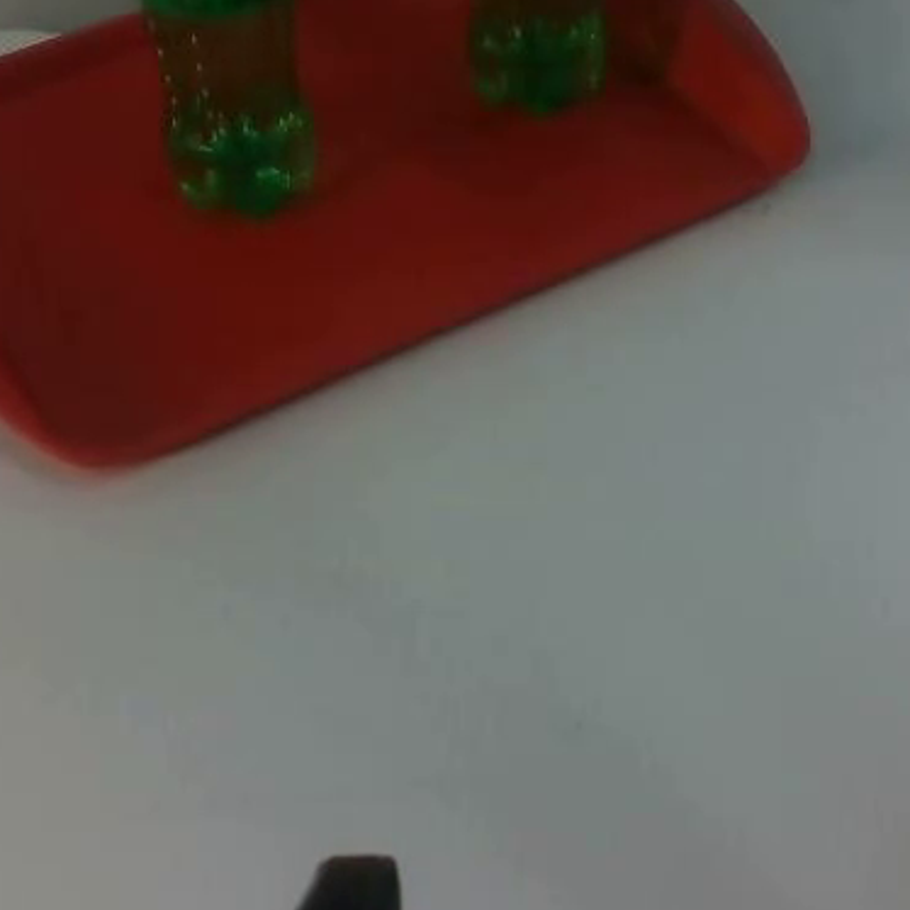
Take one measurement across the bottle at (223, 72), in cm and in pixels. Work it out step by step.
Real size ≈ 5.1 cm
Edge pixels: (163, 80), (296, 64)
Apparent size = √((296 − 163)² + (80 − 64)²) = 134 px
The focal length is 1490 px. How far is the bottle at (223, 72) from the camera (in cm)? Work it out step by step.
Distance from the camera = focal length × real size / apparent size = 1490 × 5.1 / 134 = 56.7 cm
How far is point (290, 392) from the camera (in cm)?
54.5
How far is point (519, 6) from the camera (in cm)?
62.8
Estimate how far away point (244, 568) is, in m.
0.499
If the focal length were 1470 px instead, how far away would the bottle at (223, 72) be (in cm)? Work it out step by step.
Distance from the camera = focal length × real size / apparent size = 1470 × 5.1 / 134 = 55.9 cm
